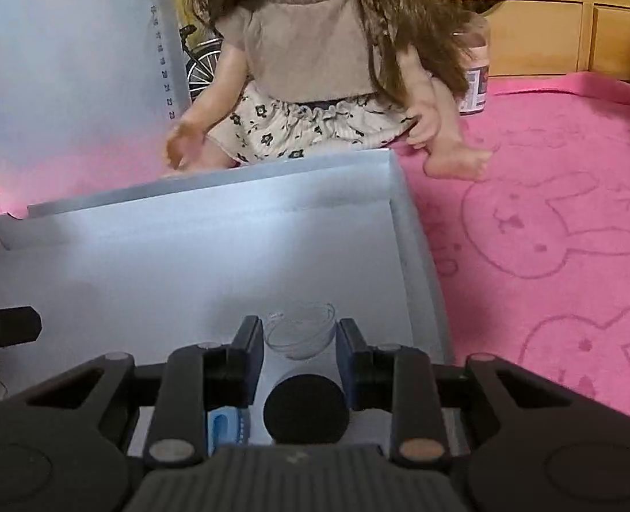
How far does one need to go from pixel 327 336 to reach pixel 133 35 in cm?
24.6

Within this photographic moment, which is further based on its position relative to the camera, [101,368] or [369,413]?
[369,413]

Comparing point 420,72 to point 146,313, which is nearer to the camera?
point 146,313

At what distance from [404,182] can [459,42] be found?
0.12m

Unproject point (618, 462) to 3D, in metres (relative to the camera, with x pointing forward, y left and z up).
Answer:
(0.047, -0.046, -0.032)

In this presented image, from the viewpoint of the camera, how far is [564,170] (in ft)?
0.78

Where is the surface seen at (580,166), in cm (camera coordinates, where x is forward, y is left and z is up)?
(23.8, -17.5, 5.5)

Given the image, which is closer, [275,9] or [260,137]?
[275,9]

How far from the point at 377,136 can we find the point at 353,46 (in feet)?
0.21

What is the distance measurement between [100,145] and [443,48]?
26.0 centimetres

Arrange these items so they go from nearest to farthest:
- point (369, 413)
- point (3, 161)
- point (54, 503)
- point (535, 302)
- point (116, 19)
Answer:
point (54, 503)
point (369, 413)
point (535, 302)
point (116, 19)
point (3, 161)

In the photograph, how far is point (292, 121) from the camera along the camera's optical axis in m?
0.29

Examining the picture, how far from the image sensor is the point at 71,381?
7.4 centimetres

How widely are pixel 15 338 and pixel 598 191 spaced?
1.068 ft

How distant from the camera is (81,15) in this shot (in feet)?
0.83

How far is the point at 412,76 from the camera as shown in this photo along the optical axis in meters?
0.23

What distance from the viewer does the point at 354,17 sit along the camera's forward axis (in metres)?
0.23

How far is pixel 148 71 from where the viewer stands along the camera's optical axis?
26.9 centimetres

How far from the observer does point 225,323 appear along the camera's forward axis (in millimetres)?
198

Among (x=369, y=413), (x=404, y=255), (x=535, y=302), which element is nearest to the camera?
(x=369, y=413)

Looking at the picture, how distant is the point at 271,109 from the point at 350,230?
0.12m

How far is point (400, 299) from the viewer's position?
0.19m

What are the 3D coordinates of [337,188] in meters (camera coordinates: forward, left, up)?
(0.234, -0.012, 0.037)
